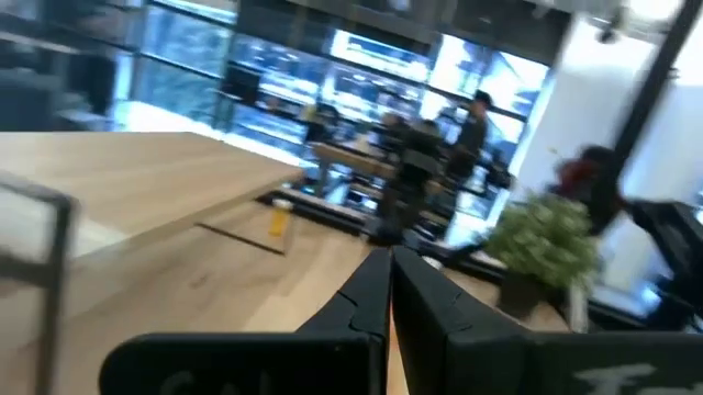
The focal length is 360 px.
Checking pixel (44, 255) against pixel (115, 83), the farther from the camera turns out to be pixel (115, 83).
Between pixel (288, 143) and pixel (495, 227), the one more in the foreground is pixel (495, 227).
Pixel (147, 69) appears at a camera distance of 13 feet.
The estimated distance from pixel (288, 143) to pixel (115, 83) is 6 feet.
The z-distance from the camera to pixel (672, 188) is 11 feet.
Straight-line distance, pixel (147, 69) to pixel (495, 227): 15 feet.
